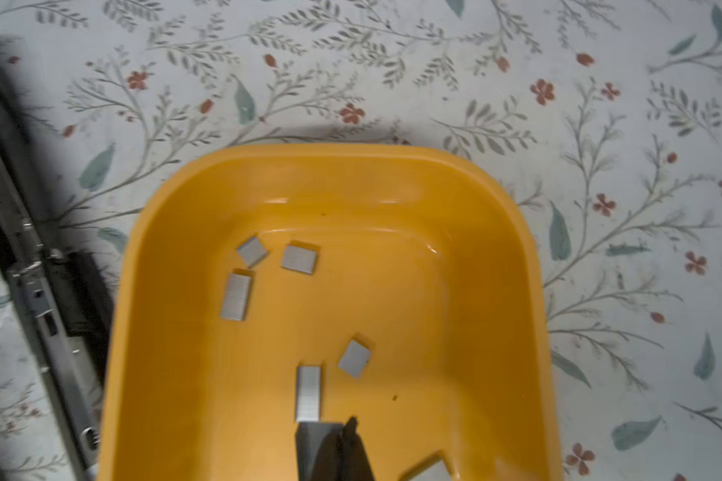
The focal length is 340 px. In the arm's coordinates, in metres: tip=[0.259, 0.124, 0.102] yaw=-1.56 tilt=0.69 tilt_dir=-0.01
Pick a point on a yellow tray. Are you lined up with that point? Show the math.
Yellow tray: at (425, 279)
Where the gripper would land if it went straight down: (337, 400)
Error right in the image: about 0.051 m
Error up in the image: about 0.061 m
Image right, in the arm's axes = (cos(yaw), sin(yaw)) = (cos(-1.56), sin(-1.56)) = (0.011, -1.000)
Image up, in the arm's axes = (-sin(yaw), cos(yaw)) = (1.000, 0.011)
Move = error right * image right + error up * image up = 0.051 * (0.011, -1.000) + 0.061 * (1.000, 0.011) = (0.062, -0.050) m
Target = tip + move = (0.259, 0.124) + (0.062, -0.050) = (0.321, 0.074) m
Distance to move = sqrt(0.062^2 + (-0.050)^2) = 0.080 m
Lined up (within 0.02 m)? 0.080 >= 0.02, so no
